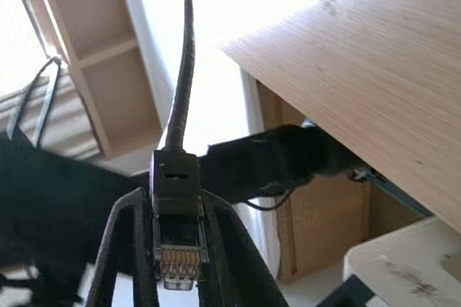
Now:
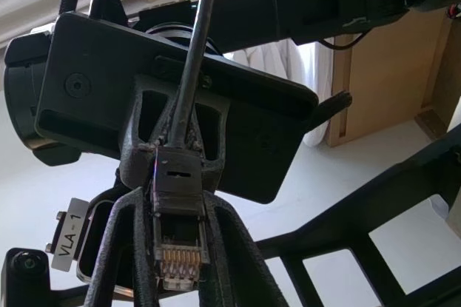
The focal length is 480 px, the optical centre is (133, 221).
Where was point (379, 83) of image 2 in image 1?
[318, 225]
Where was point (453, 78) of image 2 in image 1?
[382, 218]
